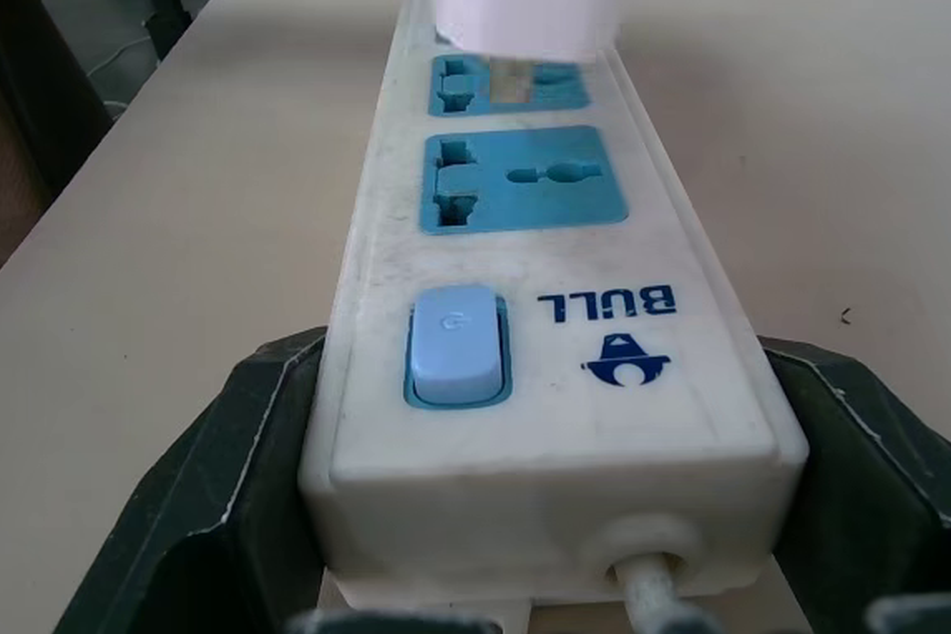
* **the power strip @ x=550, y=400 span across:** 5.5 cm
* **real distance the power strip @ x=550, y=400 to the switch @ x=453, y=356:** 1.2 cm
* **the switch physical width:** 1.0 cm
* **the power strip @ x=550, y=400 z-depth:** 7.4 cm
* **lens-to-switch distance:** 7.5 cm
